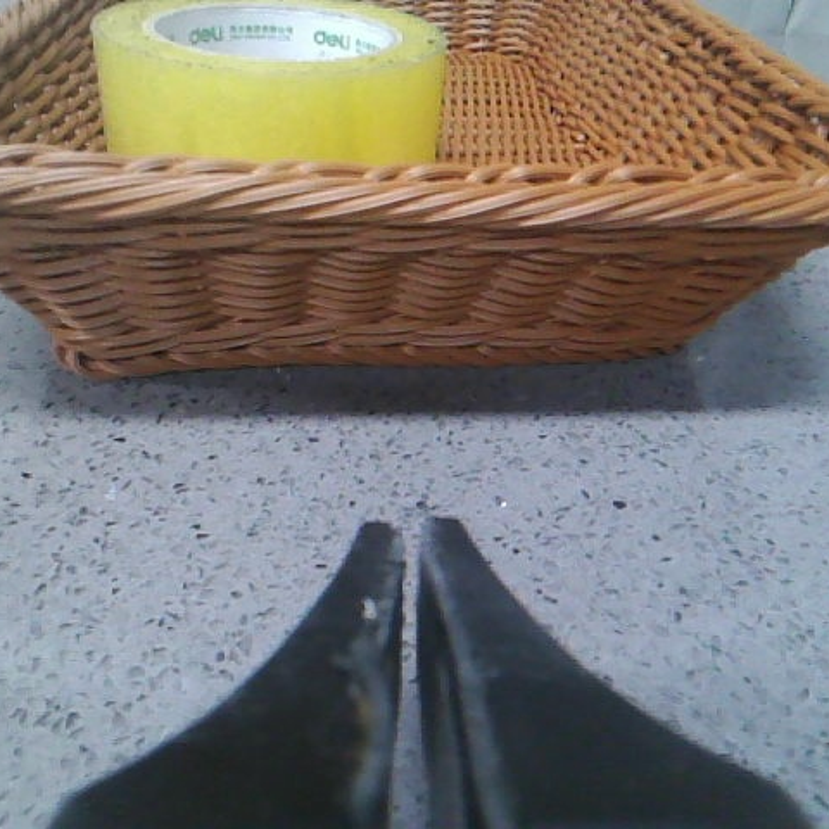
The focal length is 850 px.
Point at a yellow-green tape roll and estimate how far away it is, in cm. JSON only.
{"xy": [263, 78], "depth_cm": 22.9}
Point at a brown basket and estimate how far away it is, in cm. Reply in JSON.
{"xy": [632, 137], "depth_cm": 31.1}
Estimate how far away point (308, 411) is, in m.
0.21
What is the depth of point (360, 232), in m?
0.18
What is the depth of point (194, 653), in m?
0.15
